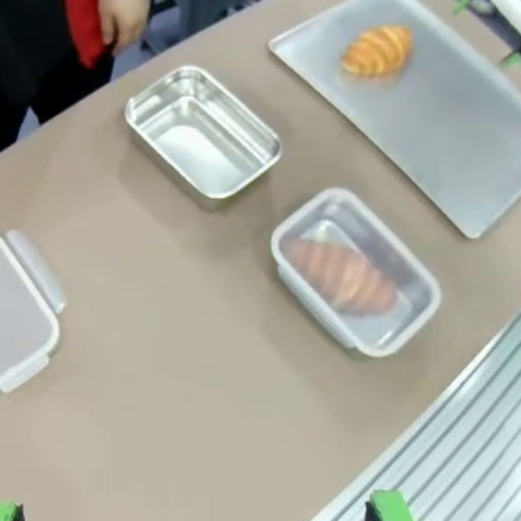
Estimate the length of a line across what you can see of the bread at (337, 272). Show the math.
Real size ≈ 14.0 cm
Opposite edges: (297, 238), (384, 312)
Apparent size = √((384 − 297)² + (312 − 238)²) = 114 px
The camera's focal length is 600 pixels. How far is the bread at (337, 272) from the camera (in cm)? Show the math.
Depth = focal length × real size ÷ apparent size = 600 × 14.0 ÷ 114 = 73.7 cm
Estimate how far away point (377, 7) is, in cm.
85.9
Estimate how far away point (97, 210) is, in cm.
72.4
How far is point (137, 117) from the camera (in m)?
0.729
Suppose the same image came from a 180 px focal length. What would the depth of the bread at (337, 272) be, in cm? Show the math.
Depth = focal length × real size ÷ apparent size = 180 × 14.0 ÷ 114 = 22.1 cm
